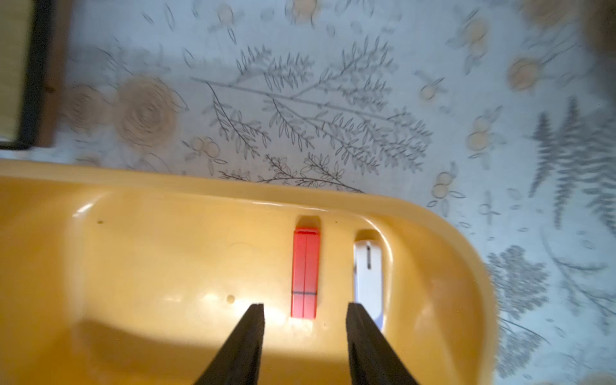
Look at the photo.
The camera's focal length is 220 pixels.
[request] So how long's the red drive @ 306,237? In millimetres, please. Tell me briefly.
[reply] around 55 mm
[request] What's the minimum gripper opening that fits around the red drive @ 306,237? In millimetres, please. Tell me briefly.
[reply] The red drive @ 306,237: about 16 mm.
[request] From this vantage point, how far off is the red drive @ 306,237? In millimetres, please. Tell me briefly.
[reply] 136 mm, roughly.
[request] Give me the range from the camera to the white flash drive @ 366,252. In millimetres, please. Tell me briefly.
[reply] 135 mm, roughly.
